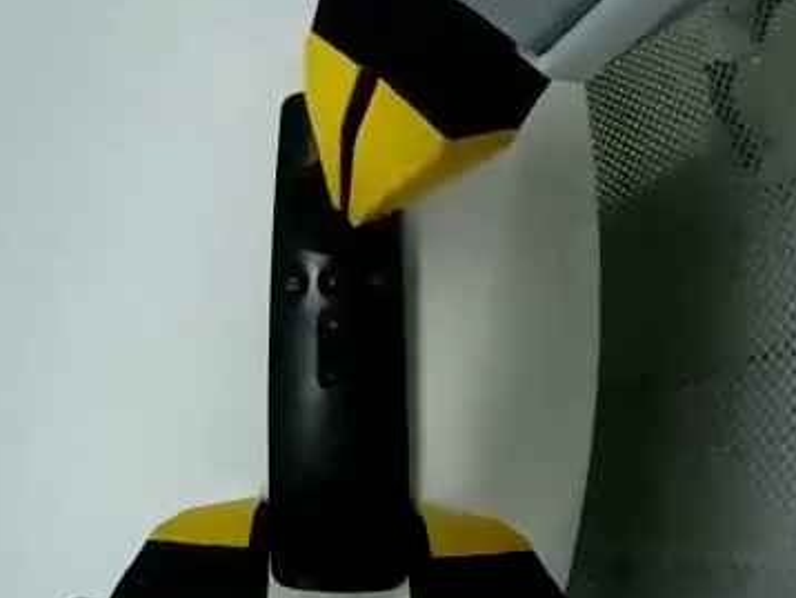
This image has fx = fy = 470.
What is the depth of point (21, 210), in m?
0.15
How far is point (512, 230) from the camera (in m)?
0.15
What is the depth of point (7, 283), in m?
0.14
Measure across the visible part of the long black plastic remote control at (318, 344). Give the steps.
Actual size ≈ 3.9 cm
Edges: (270, 344), (405, 344)
Size in the image = 405 - 270 = 135 px
